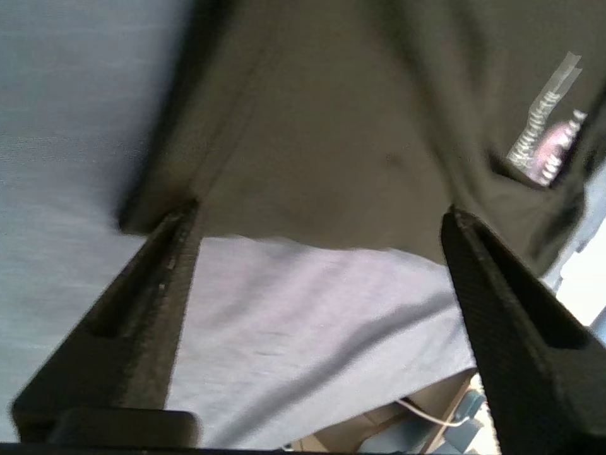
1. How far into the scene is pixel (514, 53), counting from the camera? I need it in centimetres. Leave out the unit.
25.1
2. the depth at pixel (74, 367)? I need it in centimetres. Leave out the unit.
6.6
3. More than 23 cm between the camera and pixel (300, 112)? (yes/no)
No
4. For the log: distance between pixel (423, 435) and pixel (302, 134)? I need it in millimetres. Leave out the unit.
1514
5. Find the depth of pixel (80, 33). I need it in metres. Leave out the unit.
0.094
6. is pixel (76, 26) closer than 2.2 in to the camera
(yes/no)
No
